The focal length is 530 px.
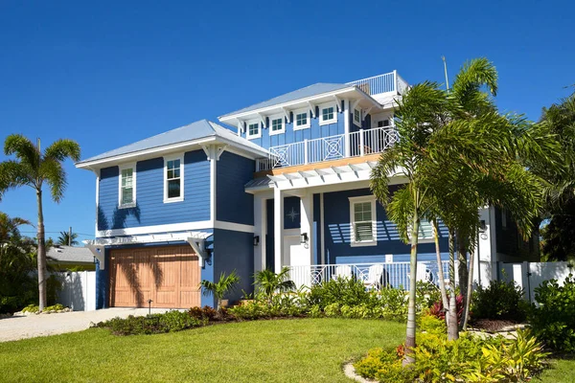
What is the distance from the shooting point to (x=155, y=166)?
19141mm

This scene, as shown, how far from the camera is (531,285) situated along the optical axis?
1517 cm

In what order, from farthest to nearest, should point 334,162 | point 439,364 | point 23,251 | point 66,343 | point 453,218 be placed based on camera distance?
point 23,251, point 334,162, point 66,343, point 453,218, point 439,364

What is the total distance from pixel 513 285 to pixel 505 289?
1.31 ft

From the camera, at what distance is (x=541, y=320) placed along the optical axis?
9.20 m

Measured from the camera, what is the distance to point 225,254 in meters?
17.6

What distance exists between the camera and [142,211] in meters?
19.3

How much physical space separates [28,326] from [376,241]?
10.7m

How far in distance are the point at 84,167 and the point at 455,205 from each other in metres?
16.0

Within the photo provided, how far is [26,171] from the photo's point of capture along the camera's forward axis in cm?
1958

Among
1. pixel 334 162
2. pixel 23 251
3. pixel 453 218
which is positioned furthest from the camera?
pixel 23 251

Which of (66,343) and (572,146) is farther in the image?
(572,146)

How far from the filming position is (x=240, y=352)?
9.13 metres

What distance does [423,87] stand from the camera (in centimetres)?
867

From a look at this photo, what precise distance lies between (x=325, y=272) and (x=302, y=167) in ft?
11.8

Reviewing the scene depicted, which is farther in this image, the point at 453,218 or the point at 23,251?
the point at 23,251

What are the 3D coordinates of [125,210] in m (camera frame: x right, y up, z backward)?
(-6.09, -0.70, -19.81)

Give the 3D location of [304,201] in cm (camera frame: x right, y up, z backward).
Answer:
(57, -34, -1803)

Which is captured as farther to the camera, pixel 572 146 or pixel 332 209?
pixel 332 209

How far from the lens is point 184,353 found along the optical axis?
9172mm

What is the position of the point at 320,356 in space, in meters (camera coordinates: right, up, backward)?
(0.55, -2.73, -8.73)

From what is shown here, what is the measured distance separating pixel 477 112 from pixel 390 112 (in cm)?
1069

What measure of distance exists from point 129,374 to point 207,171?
1059 centimetres
